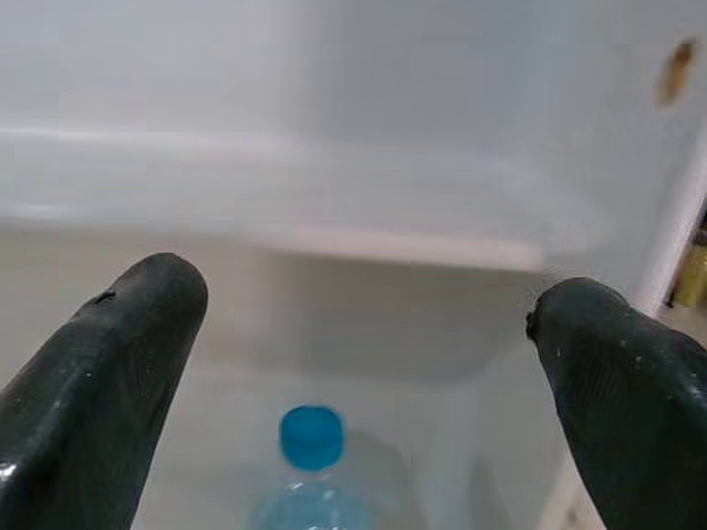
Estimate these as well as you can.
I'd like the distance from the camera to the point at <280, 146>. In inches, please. 8.3 in
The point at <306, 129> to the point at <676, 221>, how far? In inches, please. 4.9 in
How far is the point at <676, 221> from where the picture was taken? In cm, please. 13.9 cm
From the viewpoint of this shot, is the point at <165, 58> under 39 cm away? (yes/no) yes
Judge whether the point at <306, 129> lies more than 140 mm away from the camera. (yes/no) yes
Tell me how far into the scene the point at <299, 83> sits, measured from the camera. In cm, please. 19.8 cm
